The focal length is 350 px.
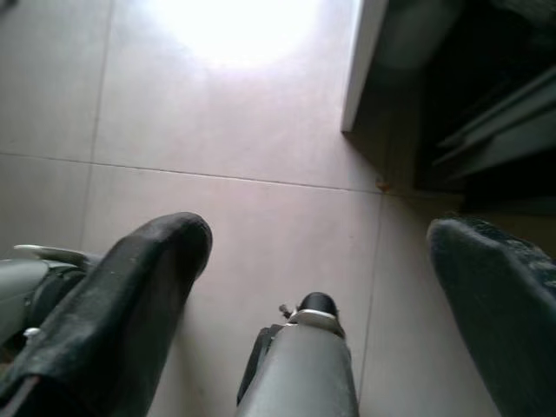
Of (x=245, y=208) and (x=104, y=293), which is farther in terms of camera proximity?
(x=245, y=208)

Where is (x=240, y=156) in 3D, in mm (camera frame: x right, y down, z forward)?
(-77, -99, 727)

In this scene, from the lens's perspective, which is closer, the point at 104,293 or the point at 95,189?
the point at 104,293

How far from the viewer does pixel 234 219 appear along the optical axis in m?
0.728

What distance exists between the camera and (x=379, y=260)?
684mm

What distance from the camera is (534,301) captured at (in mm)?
62

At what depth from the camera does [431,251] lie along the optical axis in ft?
0.341

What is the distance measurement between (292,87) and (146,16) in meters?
0.362

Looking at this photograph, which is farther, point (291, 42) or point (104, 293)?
point (291, 42)

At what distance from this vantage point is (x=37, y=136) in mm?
814

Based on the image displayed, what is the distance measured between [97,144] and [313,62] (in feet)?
1.650

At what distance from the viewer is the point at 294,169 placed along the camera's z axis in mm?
712

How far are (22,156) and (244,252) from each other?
0.577 m

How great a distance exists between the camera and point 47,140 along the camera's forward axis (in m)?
0.809

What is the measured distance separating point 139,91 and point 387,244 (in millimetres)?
613

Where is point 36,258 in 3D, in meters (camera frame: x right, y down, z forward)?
(-0.250, 0.056, 0.365)

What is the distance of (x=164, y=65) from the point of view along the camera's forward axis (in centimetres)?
75.2

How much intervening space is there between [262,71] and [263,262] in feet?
1.282

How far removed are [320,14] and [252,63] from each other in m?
0.166

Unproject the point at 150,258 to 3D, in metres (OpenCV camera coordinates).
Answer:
(-0.025, 0.011, 0.069)

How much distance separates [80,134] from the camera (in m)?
0.792
